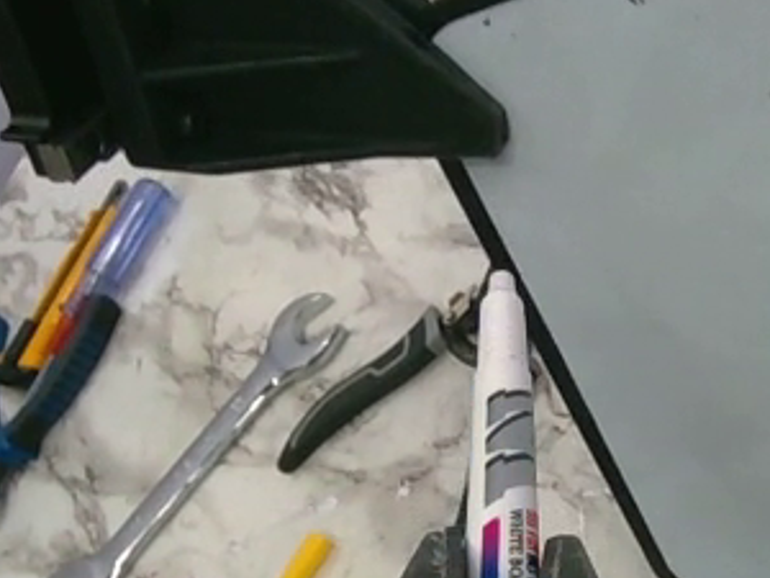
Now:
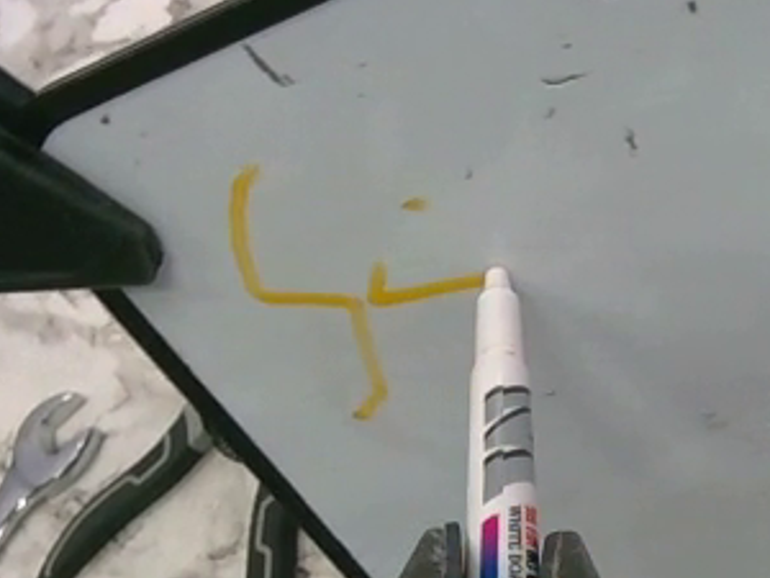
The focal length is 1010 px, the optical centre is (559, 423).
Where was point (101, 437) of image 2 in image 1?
[345, 334]
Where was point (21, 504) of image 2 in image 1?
[274, 383]
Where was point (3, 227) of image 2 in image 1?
[388, 114]
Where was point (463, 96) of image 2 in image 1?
out of view
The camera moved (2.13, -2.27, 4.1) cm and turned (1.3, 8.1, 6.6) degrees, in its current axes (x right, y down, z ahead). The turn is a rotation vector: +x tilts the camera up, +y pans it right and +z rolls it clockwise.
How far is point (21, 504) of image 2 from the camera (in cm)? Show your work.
In image 1: (274, 383)
Lens distortion: small
Without the rotation = (274, 383) rotated by (-1.3, -8.1, -6.6) degrees = (111, 448)
Disparity in x = 111 − 21 = 90 px
Pixels from centre = 111 − 559 = -448 px
Depth = (focal length × move right − pixels from centre × move ahead) / disparity = (1010 × 2.13 − (-448) × 4.1) / 90 = (2151.3 − (-1836.8)) / 90 = 3988.1 / 90 = 44.3 cm
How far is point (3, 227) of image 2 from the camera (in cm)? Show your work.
In image 1: (388, 114)
Lens distortion: small
Without the rotation = (388, 114) rotated by (-1.3, -8.1, -6.6) degrees = (204, 159)
Disparity in x = 204 − 3 = 201 px
Pixels from centre = 204 − 559 = -355 px
Depth = (focal length × move right − pixels from centre × move ahead) / disparity = (1010 × 2.13 − (-355) × 4.1) / 201 = (2151.3 − (-1455.5)) / 201 = 3606.8 / 201 = 17.9 cm
